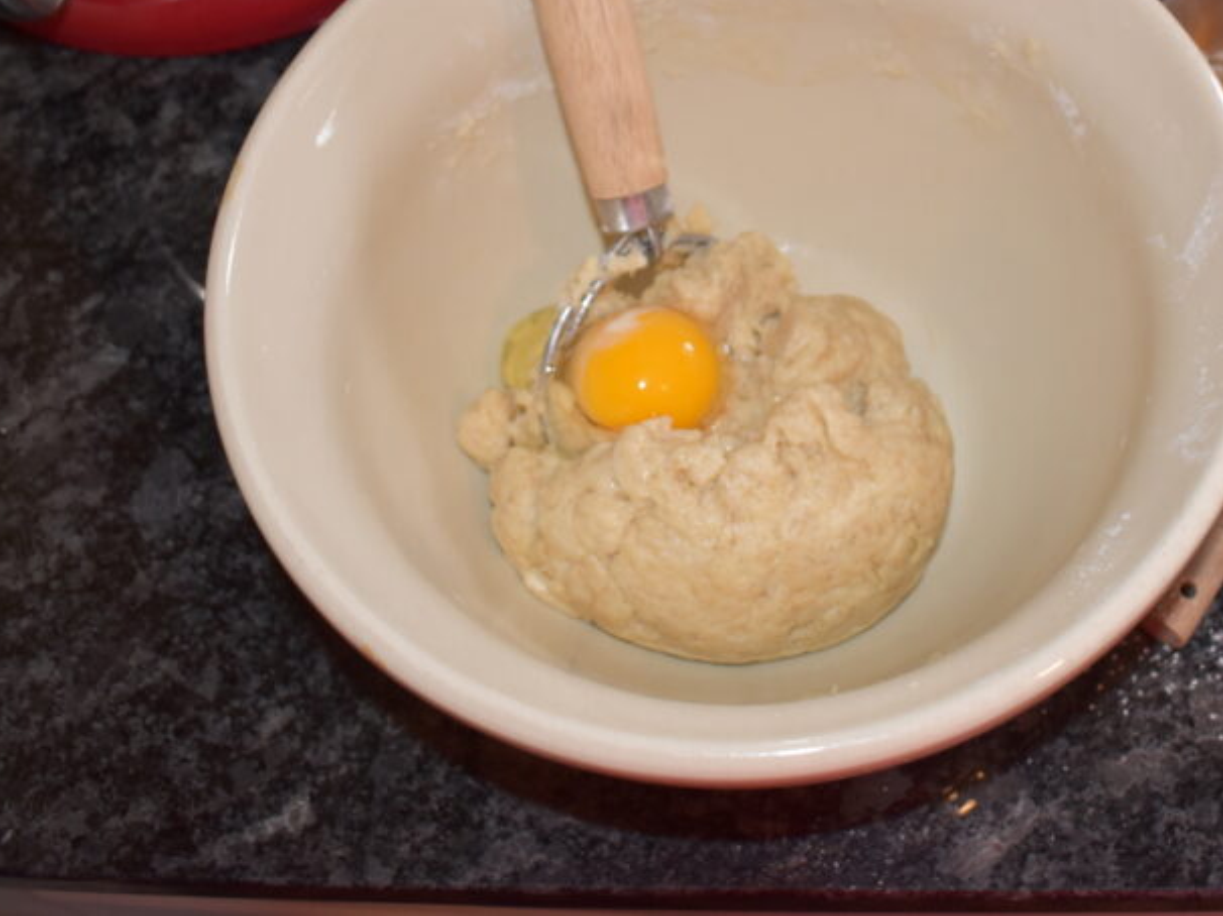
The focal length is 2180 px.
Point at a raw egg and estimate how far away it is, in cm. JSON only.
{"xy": [646, 370], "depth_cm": 60.5}
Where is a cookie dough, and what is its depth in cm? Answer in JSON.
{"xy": [737, 481], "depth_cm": 57.5}
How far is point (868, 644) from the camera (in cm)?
59.4
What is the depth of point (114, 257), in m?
0.682
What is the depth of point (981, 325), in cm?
65.2
